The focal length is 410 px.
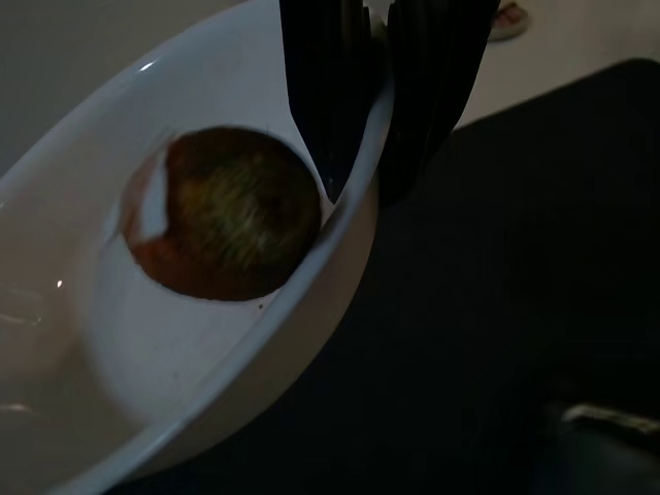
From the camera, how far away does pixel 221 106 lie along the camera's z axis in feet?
0.525

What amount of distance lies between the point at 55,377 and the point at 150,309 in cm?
4.1

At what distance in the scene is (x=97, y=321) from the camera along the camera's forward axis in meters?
0.156

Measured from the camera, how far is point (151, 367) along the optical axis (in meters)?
0.138

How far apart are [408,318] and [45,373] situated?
24.6cm

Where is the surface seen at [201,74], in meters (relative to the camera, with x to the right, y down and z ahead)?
(-0.049, -0.069, 0.159)

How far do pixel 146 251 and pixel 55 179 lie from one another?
4.55 inches

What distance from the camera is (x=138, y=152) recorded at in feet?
0.566

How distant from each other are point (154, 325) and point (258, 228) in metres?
0.091

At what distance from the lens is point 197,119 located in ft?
0.540

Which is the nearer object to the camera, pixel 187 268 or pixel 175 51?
pixel 187 268

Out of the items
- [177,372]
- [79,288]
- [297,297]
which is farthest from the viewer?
[79,288]

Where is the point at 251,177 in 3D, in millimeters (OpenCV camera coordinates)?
(-14, -13, 75)

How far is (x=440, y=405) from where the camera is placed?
286mm

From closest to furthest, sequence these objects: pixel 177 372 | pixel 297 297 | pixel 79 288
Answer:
1. pixel 297 297
2. pixel 177 372
3. pixel 79 288

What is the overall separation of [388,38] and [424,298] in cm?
28.1

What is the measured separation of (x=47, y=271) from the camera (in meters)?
0.163

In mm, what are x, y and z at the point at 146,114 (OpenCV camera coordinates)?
(-74, -56, 167)

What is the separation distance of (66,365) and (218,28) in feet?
0.439

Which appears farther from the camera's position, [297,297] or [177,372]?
[177,372]

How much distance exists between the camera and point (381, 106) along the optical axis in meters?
0.073

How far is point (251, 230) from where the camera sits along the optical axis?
7.2 centimetres

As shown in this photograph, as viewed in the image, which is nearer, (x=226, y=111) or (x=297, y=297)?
(x=297, y=297)
